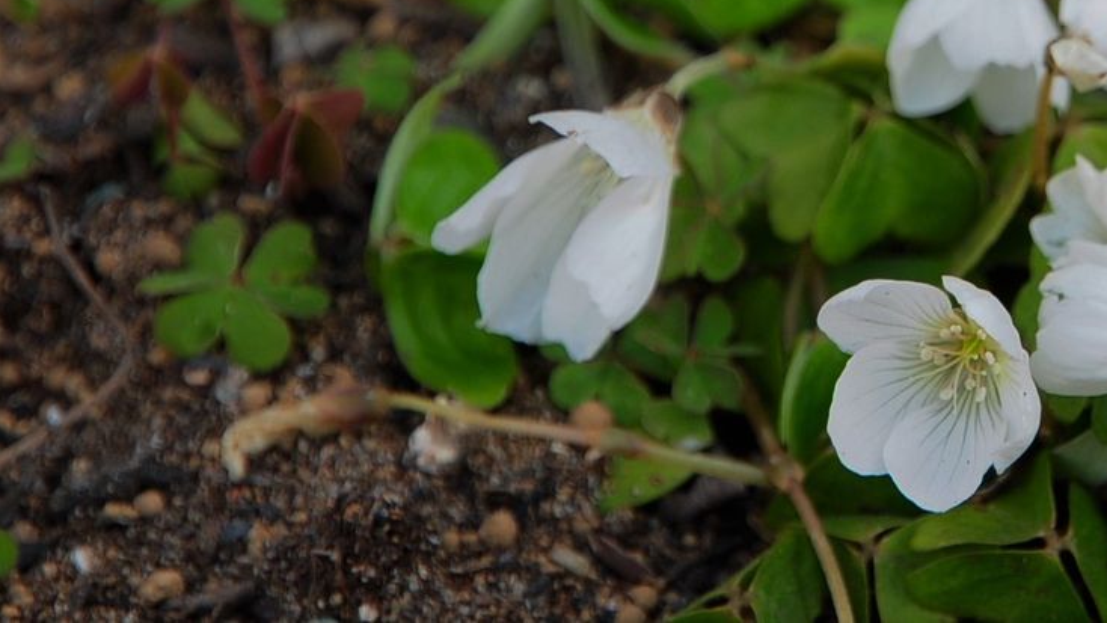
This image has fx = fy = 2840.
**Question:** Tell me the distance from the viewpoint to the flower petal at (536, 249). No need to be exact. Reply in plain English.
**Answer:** From where the picture was taken, the flower petal at (536, 249) is about 0.26m away.

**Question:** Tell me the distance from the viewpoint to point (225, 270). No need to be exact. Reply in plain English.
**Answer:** From where the picture was taken, point (225, 270) is about 0.27m away.

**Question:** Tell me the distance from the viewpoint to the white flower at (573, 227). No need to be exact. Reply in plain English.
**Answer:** From where the picture was taken, the white flower at (573, 227) is about 0.26m away.

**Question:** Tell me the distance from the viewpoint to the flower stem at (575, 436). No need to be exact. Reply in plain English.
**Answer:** From where the picture was taken, the flower stem at (575, 436) is about 0.26m away.

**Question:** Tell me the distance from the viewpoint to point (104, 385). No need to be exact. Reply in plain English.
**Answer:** From where the picture was taken, point (104, 385) is about 0.27m away.

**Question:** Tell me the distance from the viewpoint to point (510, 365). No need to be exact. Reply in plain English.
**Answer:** From where the picture was taken, point (510, 365) is about 0.27m away.

